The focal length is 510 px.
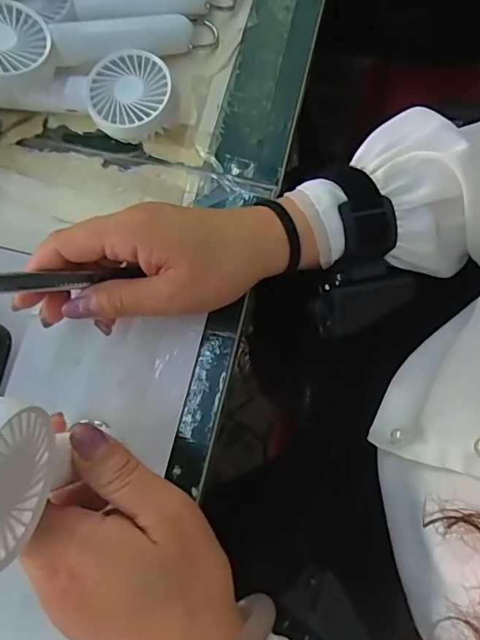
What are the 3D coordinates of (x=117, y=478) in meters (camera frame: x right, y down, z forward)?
(-0.053, 0.069, 0.236)

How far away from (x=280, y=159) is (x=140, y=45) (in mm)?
121

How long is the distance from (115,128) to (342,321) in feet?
0.613

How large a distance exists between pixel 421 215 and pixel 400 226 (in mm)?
14

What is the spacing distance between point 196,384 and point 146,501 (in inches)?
3.79

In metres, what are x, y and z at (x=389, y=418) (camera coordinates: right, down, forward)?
(0.092, 0.060, 0.308)

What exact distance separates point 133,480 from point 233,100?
0.832ft

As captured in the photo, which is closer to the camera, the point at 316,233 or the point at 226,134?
the point at 316,233

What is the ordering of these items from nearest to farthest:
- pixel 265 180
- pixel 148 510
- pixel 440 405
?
pixel 148 510, pixel 440 405, pixel 265 180

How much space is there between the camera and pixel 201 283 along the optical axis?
0.871 feet

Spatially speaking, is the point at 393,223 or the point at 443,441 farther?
the point at 393,223

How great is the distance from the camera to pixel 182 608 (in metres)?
0.223

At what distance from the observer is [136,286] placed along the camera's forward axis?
26.8cm

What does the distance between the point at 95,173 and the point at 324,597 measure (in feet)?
0.954

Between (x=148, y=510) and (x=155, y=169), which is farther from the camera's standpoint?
(x=155, y=169)

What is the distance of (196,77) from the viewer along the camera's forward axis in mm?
351

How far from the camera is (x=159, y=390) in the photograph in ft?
1.064

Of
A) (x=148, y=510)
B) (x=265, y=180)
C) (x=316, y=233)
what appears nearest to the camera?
(x=148, y=510)

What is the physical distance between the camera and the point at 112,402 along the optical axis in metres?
0.320

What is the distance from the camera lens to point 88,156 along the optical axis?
348 mm

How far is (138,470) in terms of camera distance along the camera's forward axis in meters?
0.240

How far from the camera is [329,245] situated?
0.289 meters

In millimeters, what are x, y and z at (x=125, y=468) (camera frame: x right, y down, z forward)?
(-50, 65, 238)
